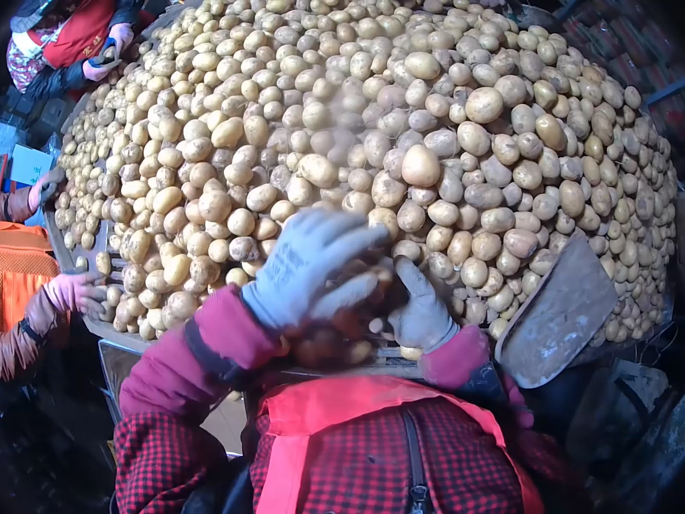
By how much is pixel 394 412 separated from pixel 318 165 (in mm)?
323

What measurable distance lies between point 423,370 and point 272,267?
0.246m

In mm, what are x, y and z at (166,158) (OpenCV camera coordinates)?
(-291, -166, 344)

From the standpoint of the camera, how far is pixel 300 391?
0.805ft

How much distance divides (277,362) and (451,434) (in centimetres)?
31.0

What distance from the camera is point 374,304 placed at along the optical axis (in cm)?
34.1

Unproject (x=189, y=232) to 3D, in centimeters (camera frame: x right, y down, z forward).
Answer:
(-24.5, -4.1, 37.0)

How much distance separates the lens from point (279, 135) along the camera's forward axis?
0.386 metres

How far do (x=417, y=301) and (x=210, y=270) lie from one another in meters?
0.294

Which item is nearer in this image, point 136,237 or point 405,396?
point 405,396

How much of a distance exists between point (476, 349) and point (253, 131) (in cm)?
45.1

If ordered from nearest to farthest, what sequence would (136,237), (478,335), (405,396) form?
(405,396) → (478,335) → (136,237)

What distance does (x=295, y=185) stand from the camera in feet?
1.254

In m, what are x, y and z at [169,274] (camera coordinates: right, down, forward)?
(-0.268, 0.027, 0.345)

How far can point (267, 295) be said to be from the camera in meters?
0.255

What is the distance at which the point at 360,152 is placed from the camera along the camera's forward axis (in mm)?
367

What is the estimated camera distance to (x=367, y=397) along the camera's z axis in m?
0.215

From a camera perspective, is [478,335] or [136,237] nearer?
[478,335]

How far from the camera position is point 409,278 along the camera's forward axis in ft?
1.012

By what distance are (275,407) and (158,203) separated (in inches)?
13.39

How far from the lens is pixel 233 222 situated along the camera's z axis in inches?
13.70

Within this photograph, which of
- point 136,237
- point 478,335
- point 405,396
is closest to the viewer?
point 405,396
